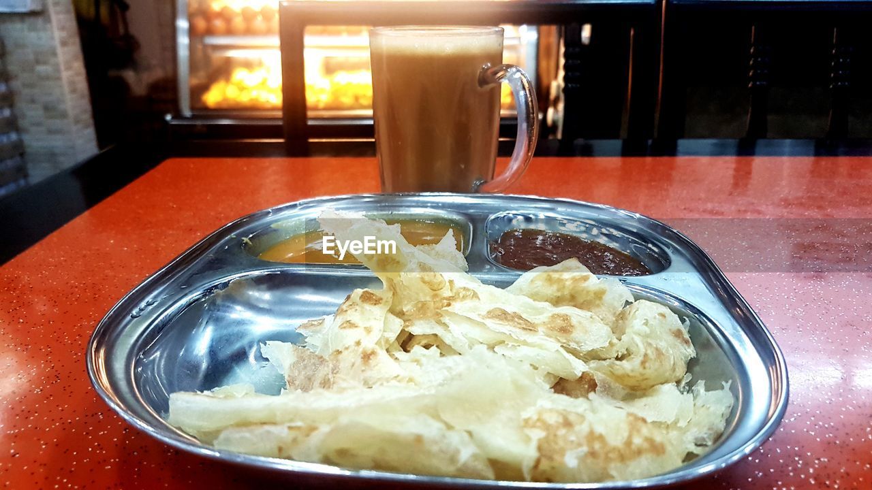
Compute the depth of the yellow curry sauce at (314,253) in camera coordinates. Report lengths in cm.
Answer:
about 42.9 cm
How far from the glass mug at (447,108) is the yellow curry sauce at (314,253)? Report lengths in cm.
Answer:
about 13.0 cm
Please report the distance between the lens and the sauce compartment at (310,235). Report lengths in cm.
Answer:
about 44.3 cm
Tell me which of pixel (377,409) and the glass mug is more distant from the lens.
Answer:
the glass mug
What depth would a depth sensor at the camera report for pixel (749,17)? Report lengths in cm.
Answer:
about 69.0 cm
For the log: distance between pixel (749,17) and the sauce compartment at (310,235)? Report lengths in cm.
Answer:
about 46.5 cm
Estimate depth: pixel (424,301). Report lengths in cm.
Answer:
about 32.7 cm
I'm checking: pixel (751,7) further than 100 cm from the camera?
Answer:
no
